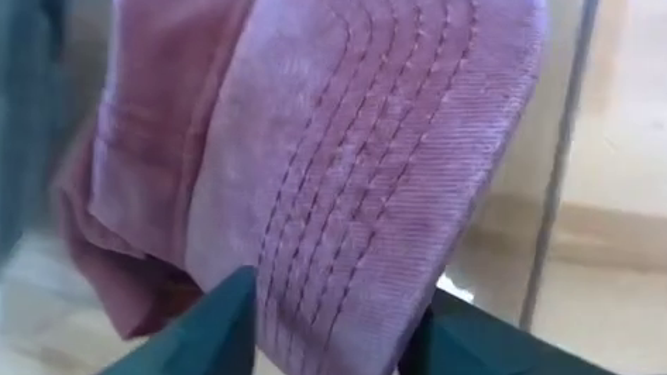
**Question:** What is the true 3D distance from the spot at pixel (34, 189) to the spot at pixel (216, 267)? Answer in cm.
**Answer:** 13.4 cm

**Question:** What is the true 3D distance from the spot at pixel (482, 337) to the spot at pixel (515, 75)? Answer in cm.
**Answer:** 4.2 cm

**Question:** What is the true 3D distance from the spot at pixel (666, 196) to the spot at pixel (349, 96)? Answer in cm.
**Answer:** 12.1 cm

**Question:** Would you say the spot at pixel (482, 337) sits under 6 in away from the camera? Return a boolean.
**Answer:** true

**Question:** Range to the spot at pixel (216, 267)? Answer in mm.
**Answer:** 127 mm

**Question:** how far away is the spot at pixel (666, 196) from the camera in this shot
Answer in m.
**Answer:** 0.158 m

